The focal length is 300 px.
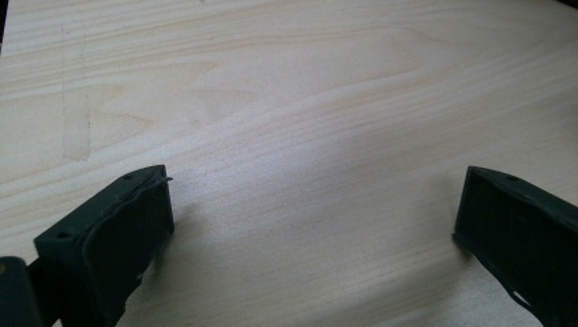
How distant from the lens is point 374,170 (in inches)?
4.20

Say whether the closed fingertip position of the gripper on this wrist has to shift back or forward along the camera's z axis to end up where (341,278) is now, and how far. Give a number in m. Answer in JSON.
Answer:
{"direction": "back", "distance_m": 0.023}

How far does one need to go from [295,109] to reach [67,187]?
87mm

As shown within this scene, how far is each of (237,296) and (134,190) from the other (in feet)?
0.14

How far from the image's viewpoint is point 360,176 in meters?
0.11

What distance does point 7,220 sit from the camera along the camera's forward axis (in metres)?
0.10

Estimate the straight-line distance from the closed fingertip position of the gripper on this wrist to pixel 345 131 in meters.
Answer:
0.02

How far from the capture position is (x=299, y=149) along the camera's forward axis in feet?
0.36

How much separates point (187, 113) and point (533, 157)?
13.3 cm

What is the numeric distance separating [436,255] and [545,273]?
33 millimetres

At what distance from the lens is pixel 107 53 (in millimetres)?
132

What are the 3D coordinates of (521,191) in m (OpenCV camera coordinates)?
(0.054, 0.006, 0.069)

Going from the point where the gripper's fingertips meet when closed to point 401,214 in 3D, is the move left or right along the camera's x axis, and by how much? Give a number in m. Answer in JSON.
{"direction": "right", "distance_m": 0.028}

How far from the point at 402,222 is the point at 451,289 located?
0.02 m

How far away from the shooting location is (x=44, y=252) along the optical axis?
53mm

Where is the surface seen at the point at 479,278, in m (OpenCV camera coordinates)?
(0.059, 0.036, 0.091)

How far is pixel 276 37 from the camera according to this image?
137 millimetres

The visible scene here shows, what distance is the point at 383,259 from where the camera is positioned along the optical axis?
93 millimetres

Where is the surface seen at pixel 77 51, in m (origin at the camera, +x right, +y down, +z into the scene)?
(-0.096, -0.051, 0.132)

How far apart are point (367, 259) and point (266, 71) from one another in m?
0.09

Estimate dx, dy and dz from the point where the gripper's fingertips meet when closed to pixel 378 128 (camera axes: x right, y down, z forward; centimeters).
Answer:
(2.5, -2.1, 0.1)

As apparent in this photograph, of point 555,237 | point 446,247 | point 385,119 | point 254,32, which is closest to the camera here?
point 555,237

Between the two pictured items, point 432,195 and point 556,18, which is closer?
point 432,195

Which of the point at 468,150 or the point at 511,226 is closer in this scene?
the point at 511,226

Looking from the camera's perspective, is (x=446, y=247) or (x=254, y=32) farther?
(x=254, y=32)

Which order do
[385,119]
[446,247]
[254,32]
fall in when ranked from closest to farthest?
[446,247] → [385,119] → [254,32]

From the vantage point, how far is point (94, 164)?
0.11m
